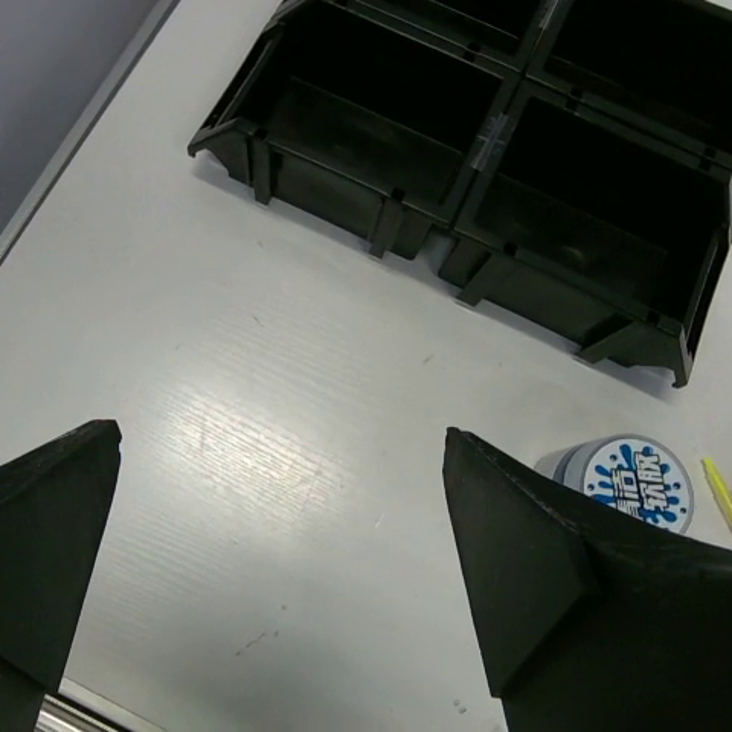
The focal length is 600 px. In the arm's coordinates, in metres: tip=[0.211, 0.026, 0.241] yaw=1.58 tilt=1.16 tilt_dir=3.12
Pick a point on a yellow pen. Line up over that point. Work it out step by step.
Yellow pen: at (726, 502)
Where the gripper would land: (267, 502)
Error right in the picture ≈ 0.297 m
Error up in the picture ≈ 0.000 m
Picture right, in the arm's axes = (cos(yaw), sin(yaw)) = (cos(1.58), sin(1.58)) = (-0.009, 1.000)
Picture up, in the arm's axes = (-sin(yaw), cos(yaw)) = (-1.000, -0.009)
Move = error right × picture right + error up × picture up = 0.297 × (-0.009, 1.000) + 0.000 × (-1.000, -0.009) = (-0.003, 0.297) m
New position = tip + move = (0.211, 0.026) + (-0.003, 0.297) = (0.208, 0.323) m
Distance to move = √((-0.003)² + 0.297²) = 0.297 m
Lined up already (within 0.02 m)? 0.297 ≥ 0.02, so no
